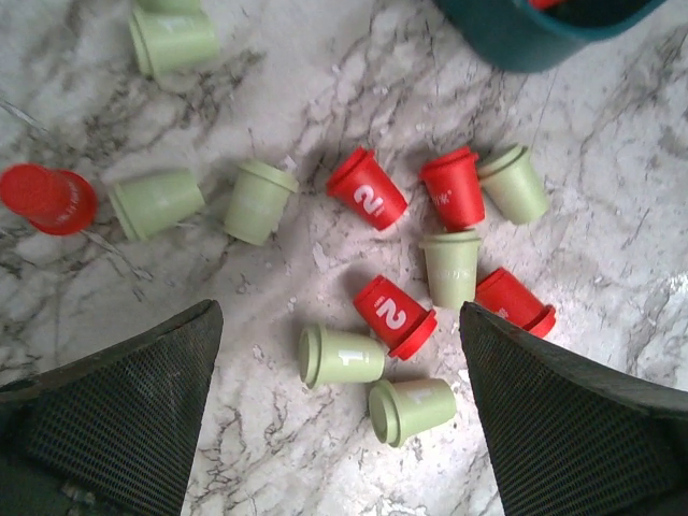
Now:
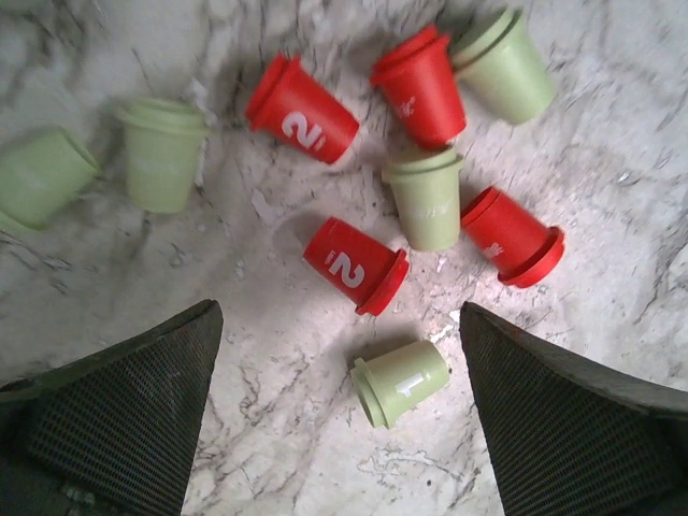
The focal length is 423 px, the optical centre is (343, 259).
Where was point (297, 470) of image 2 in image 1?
[304, 508]
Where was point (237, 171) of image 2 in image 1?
[305, 226]
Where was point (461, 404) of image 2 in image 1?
[462, 461]
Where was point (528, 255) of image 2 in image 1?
[528, 320]
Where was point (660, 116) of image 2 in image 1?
[623, 239]
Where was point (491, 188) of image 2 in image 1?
[500, 268]
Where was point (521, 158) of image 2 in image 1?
[522, 252]
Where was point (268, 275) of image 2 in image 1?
[313, 313]
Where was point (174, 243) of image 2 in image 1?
[243, 274]
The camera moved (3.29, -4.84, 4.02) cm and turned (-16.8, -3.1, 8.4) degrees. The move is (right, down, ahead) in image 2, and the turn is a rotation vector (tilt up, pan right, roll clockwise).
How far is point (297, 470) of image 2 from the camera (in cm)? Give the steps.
Same point in image 1: (304, 508)
Lens distortion: small
Corrected for the turn = (304, 508) rotated by (16.8, 3.1, -8.4) degrees = (354, 363)
Parallax in y = 363 − 470 = -107 px
Pixels from centre = 363 − 259 = 104 px
Depth = (focal length × move down − pixels from centre × move ahead) ÷ parallax = (423 × (-4.84) − 104 × 4.02) ÷ (-107) = (-2047.32 − 418.08) ÷ (-107) = -2465.4 ÷ (-107) = 23.0 cm
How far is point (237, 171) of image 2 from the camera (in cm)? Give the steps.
Same point in image 1: (305, 226)
Lens distortion: small
Corrected for the turn = (305, 226) rotated by (16.8, 3.1, -8.4) degrees = (312, 100)
Parallax in x = 312 − 237 = 75 px
Pixels from centre = 312 − 343 = -31 px
Depth = (focal length × move right − pixels from centre × move ahead) ÷ parallax = (423 × 3.29 − (-31) × 4.02) ÷ 75 = (1391.67 − (-124.62)) ÷ 75 = 1516.29 ÷ 75 = 20.2 cm
